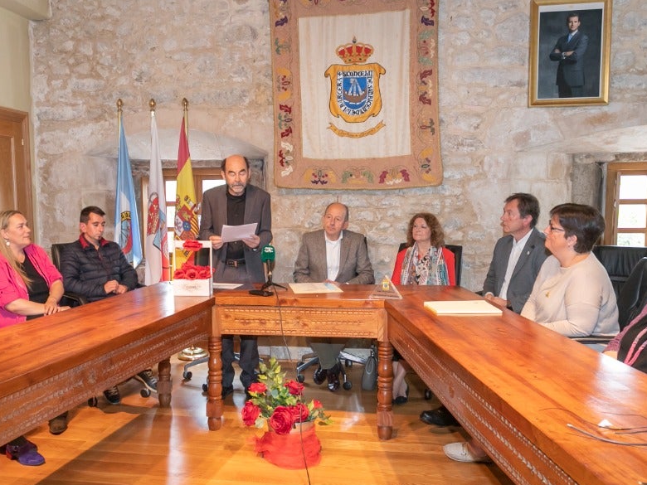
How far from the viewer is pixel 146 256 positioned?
5485 mm

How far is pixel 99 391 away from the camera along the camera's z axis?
98.7 inches

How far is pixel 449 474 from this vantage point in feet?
10.2

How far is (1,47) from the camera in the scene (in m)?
5.15

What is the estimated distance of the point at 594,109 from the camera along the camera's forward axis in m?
5.22

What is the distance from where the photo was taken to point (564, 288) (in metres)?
3.22

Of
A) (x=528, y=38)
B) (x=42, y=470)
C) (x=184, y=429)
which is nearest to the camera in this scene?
(x=42, y=470)

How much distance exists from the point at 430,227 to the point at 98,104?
10.2ft

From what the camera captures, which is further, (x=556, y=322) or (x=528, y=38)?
(x=528, y=38)

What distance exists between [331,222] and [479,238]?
4.74 ft

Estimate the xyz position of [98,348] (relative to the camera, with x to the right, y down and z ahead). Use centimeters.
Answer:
(-89, 42, 245)

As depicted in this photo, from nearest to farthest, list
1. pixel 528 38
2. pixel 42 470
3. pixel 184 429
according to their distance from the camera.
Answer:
pixel 42 470, pixel 184 429, pixel 528 38

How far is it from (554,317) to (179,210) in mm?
2938

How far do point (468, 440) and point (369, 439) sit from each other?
53cm

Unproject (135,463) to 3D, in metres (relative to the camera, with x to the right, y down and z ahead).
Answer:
(-0.95, 1.12, 3.14)

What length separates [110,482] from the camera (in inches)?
114

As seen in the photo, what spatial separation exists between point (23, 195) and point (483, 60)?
4.08 meters

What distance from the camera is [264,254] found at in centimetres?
378

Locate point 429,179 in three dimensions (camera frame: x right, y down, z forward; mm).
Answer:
(842, -508, 5308)

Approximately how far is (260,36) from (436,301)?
9.91 feet

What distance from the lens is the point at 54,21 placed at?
18.2ft

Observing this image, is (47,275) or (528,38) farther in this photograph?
(528,38)

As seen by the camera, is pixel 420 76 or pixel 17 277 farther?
pixel 420 76
